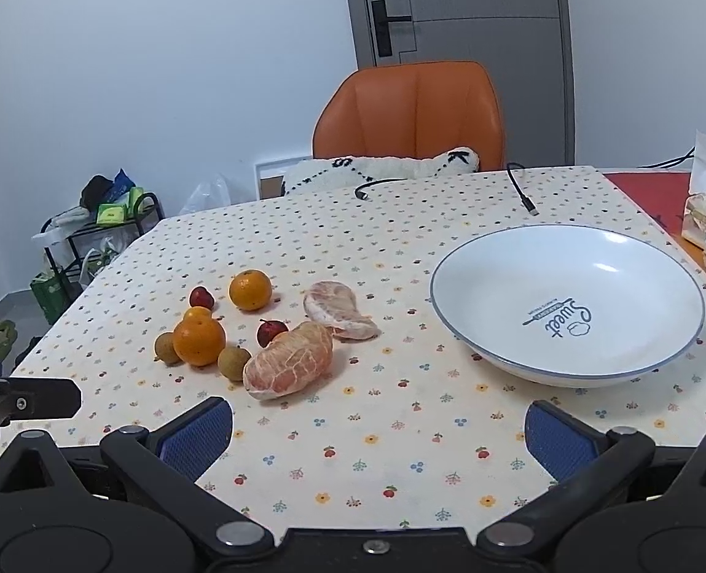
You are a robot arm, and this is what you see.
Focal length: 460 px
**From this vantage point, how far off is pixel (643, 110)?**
113.8 cm, roughly.

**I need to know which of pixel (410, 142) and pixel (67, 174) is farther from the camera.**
It's pixel (67, 174).

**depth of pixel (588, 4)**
Estimated at 130.2 cm.

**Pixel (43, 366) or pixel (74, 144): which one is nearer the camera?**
Pixel (43, 366) is closest.

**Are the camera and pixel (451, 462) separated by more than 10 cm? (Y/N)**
Y.

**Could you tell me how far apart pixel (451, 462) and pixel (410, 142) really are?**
Around 96.0 cm.

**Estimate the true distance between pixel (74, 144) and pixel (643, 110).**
The distance is about 238.3 cm.

